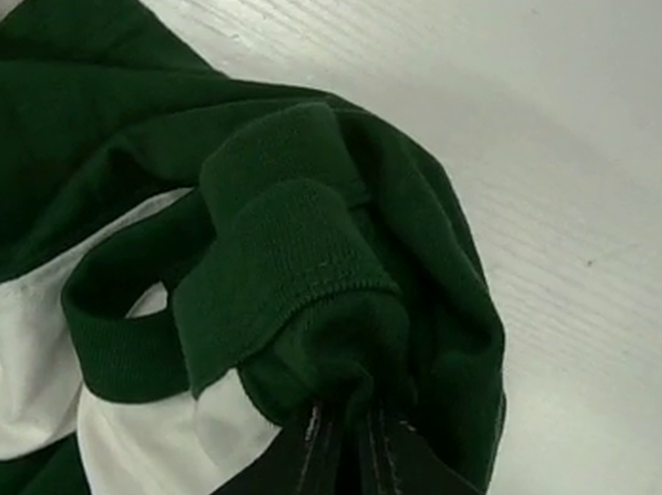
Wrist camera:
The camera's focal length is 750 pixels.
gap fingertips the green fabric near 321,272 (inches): 1.3
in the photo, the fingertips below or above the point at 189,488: above
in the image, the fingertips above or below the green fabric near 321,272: below
